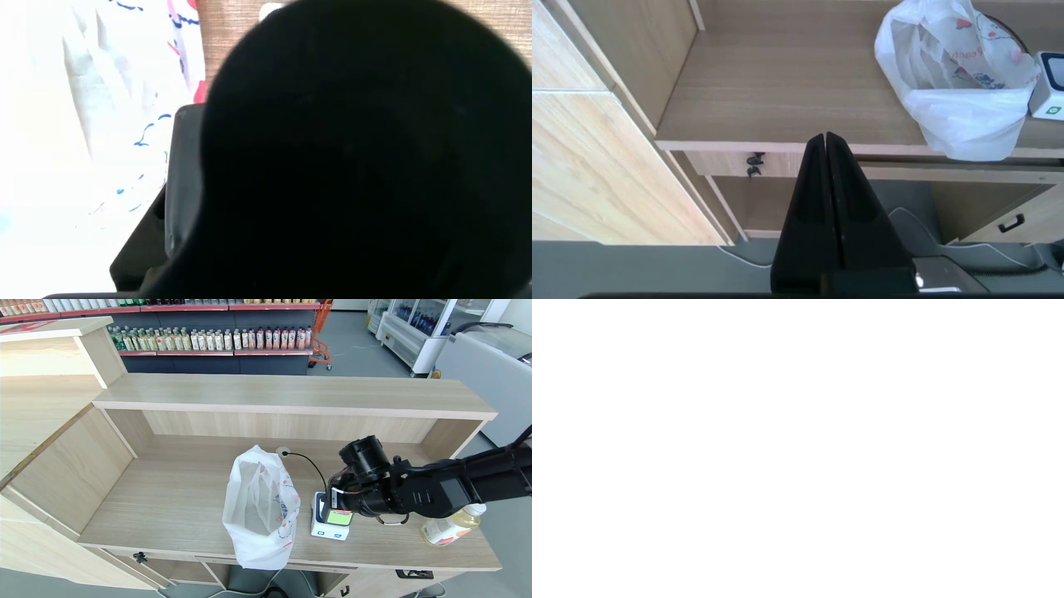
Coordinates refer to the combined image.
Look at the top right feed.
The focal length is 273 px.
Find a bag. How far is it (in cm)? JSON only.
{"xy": [956, 75], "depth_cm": 55.5}
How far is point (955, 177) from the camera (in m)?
0.57
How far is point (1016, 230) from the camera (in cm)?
85.7
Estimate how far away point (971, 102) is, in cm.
39.6
